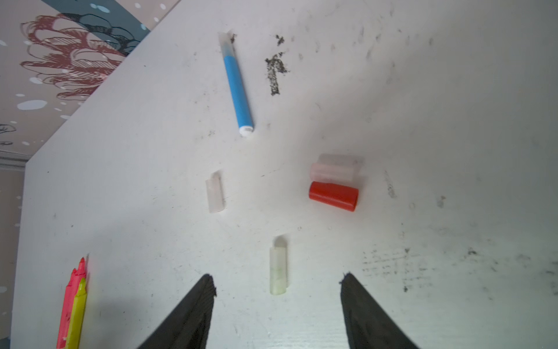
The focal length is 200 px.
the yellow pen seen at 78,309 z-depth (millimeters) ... 327
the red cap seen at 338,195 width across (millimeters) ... 17
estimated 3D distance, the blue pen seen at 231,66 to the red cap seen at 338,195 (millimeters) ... 187
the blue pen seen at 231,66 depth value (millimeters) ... 234
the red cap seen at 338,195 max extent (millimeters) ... 39
